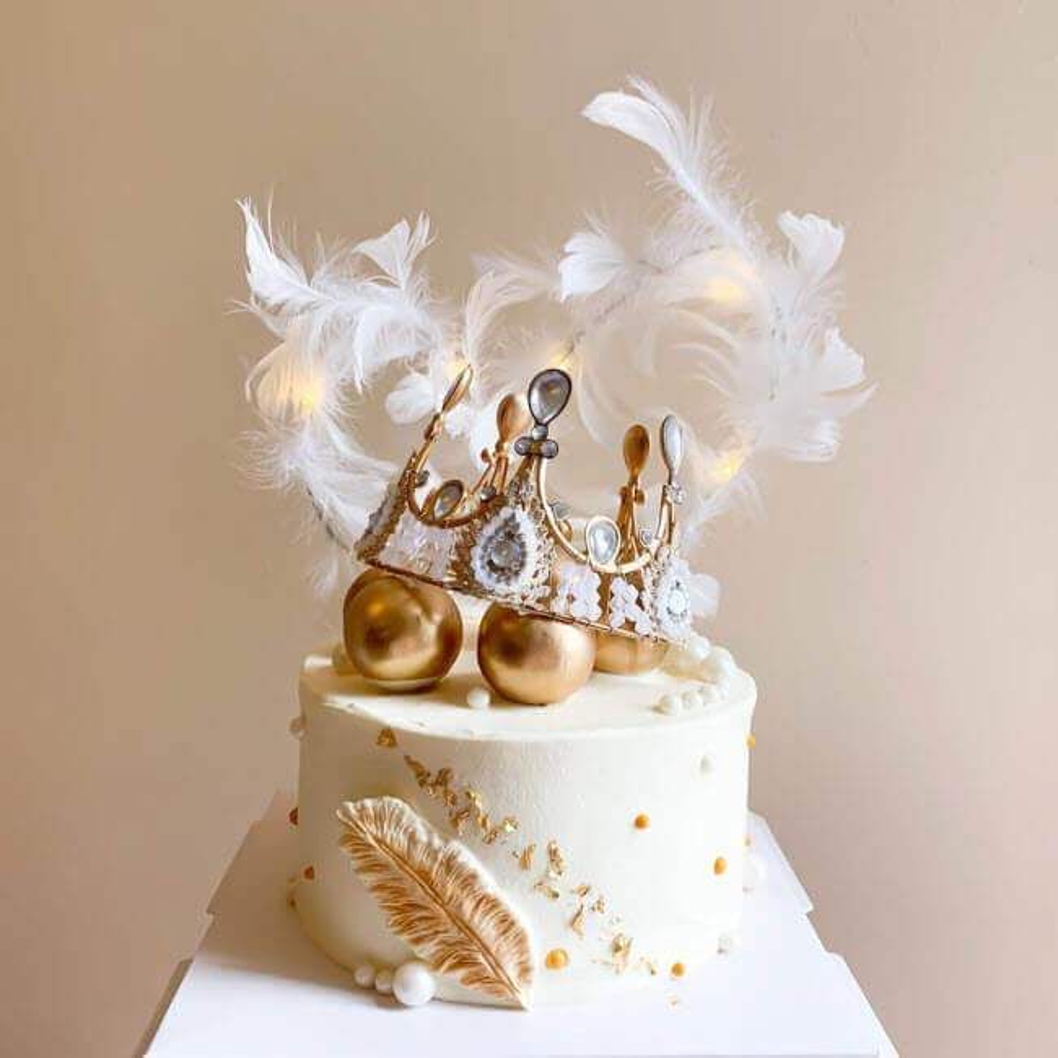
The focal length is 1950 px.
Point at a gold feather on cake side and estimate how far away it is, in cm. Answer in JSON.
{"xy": [438, 899], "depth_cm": 66.7}
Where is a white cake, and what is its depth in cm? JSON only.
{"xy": [546, 796], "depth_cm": 66.5}
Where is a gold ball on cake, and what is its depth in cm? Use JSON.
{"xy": [401, 630], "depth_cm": 69.5}
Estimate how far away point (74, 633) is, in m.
0.929
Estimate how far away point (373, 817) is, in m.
0.671
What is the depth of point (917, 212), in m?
0.877
